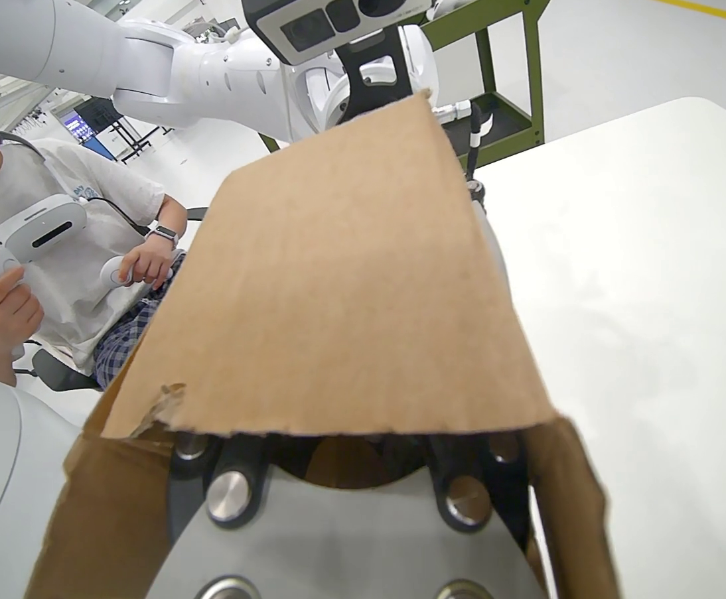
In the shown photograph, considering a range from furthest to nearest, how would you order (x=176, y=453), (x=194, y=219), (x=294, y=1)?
(x=194, y=219) → (x=294, y=1) → (x=176, y=453)

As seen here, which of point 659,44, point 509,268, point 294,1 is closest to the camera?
point 294,1

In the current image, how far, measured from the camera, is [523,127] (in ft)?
2.725

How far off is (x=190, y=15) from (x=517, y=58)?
4983 mm

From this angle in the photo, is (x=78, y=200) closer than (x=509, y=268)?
No

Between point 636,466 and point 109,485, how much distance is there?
31.4 cm

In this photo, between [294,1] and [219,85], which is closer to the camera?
[294,1]

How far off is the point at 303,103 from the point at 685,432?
1.313 ft

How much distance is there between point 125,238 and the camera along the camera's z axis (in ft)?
2.117

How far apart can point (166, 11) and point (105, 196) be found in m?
5.710

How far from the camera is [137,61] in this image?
30.9 cm

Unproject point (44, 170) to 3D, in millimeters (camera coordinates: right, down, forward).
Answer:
(-591, -237, 527)

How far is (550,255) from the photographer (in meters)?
0.363

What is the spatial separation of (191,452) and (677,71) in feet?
7.326

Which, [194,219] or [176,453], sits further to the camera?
[194,219]

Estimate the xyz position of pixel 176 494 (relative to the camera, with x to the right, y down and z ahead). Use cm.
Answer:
(-3.8, 3.9, 6.3)

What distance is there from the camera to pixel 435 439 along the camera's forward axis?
2.57 inches

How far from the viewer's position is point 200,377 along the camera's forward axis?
0.068m

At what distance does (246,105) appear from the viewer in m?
0.292

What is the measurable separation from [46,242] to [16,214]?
72 mm

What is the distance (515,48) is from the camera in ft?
6.816

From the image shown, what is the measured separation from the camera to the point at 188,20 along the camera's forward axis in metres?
4.182

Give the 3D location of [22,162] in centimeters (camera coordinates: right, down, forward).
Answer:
(-61.1, -24.4, 50.1)
